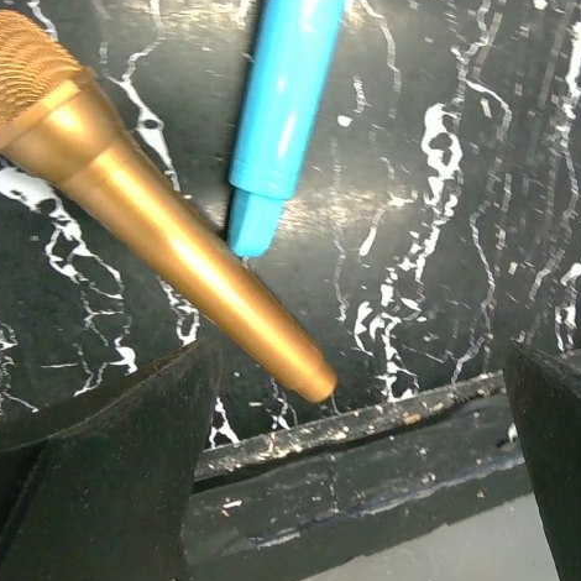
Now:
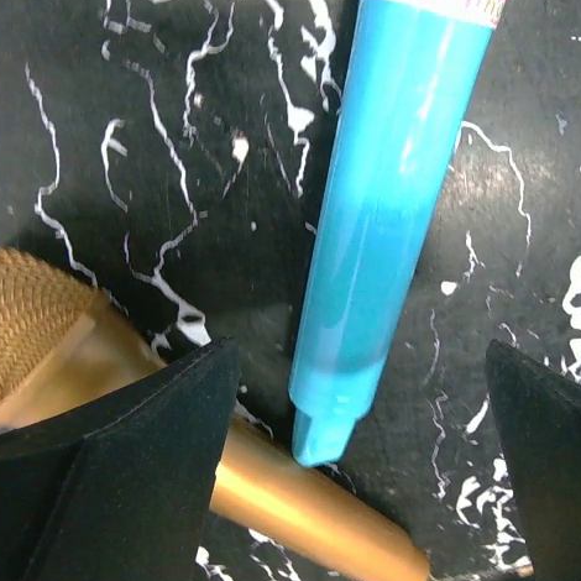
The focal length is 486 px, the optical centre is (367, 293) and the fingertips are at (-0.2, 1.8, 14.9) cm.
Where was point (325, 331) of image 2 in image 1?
[263, 113]
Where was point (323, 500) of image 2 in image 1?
[253, 287]
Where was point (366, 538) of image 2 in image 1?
[287, 330]
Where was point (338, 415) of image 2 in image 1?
[271, 190]
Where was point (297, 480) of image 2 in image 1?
[233, 265]
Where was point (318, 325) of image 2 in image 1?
[257, 110]
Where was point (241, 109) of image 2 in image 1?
out of view
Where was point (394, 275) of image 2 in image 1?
[312, 80]
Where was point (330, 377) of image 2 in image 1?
[265, 152]
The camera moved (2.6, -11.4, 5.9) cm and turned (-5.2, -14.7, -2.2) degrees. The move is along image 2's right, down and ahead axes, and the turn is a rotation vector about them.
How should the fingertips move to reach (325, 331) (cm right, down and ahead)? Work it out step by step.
Match in image 1: (263, 113)
Lens distortion: small
With the camera's turn undone = (263, 113) rotated by (5.2, 14.7, 2.2) degrees = (396, 63)
Shift in y = 63 - 331 = -268 px
Pixels from centre = 63 - 293 = -230 px
Depth = (focal length * move down - pixels from centre * move ahead) / shift = (486 * (-11.4) - (-230) * 5.9) / (-268) = (-5540.4 - (-1357)) / (-268) = -4183.4 / (-268) = 15.6 cm
Right of the camera = (x - centre x) * depth / focal length = (325 - 367) * 15.6 / 486 = -1.3 cm
Down from the camera = (y - centre y) * depth / focal length = (331 - 293) * 15.6 / 486 = 1.2 cm
From the fingertips = (right, down, depth) - fingertips = (-1.3, 1.2, 15.6) - (-0.2, 1.8, 14.9) = (-1.1, -0.6, 0.7) cm
Between the fingers? maybe
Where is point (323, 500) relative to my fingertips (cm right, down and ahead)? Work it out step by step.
Match in image 1: (253, 287)
Lens distortion: small
With the camera's turn undone = (253, 287) rotated by (5.2, 14.7, 2.2) degrees = (381, 241)
Shift in y = 241 - 500 = -259 px
Pixels from centre = 241 - 293 = -52 px
Depth = (focal length * move down - pixels from centre * move ahead) / shift = (486 * (-11.4) - (-52) * 5.9) / (-259) = (-5540.4 - (-306.8)) / (-259) = -5233.6 / (-259) = 20.2 cm
Right of the camera = (x - centre x) * depth / focal length = (323 - 367) * 20.2 / 486 = -1.8 cm
Down from the camera = (y - centre y) * depth / focal length = (500 - 293) * 20.2 / 486 = 8.6 cm
From the fingertips = (right, down, depth) - fingertips = (-1.8, 8.6, 20.2) - (-0.2, 1.8, 14.9) = (-1.6, 6.8, 5.3) cm
Between the fingers? no
